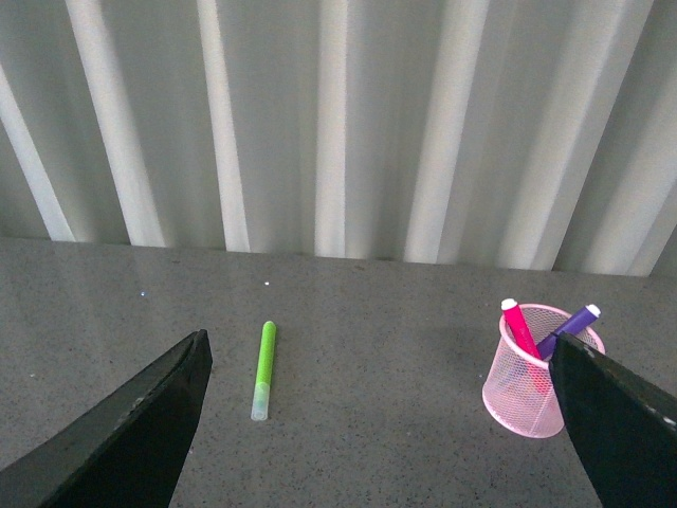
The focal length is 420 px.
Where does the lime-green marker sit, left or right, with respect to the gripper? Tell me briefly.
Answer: Left, I think.
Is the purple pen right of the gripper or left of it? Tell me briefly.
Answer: Right, judging by the image.
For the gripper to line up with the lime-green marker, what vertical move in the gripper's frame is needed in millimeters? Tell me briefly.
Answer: It's 260 mm down.
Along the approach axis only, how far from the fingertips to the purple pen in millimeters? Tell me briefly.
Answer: About 231 mm, forward only.
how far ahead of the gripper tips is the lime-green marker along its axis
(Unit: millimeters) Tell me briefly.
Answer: The lime-green marker: 227 mm.
